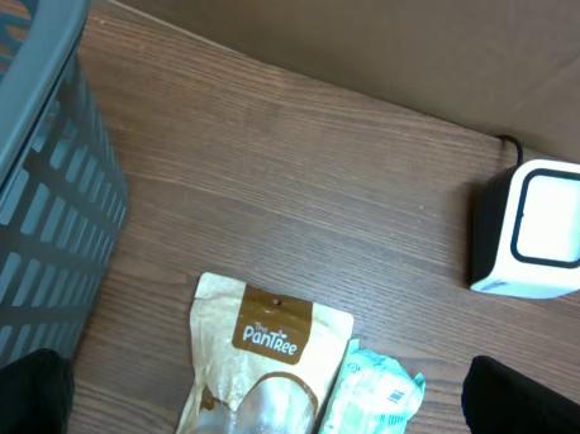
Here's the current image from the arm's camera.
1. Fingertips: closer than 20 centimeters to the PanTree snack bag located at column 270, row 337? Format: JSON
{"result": false}
